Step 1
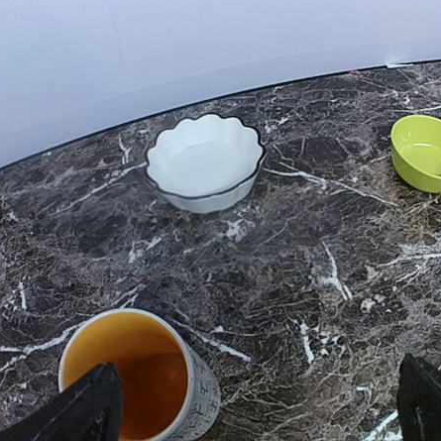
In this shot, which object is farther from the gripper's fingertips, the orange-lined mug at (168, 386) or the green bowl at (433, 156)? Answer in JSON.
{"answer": "green bowl"}
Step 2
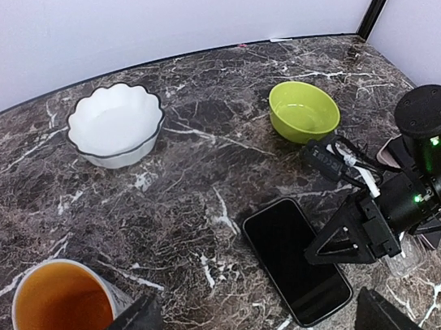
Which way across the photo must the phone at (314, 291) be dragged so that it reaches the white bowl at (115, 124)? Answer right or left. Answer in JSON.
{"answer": "left"}
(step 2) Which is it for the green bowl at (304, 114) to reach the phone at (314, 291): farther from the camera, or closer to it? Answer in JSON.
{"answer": "closer"}
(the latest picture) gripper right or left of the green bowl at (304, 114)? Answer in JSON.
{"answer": "left"}
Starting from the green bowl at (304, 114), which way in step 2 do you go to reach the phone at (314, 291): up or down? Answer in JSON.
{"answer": "down"}
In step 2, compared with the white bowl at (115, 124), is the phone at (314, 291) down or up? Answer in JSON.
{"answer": "down"}
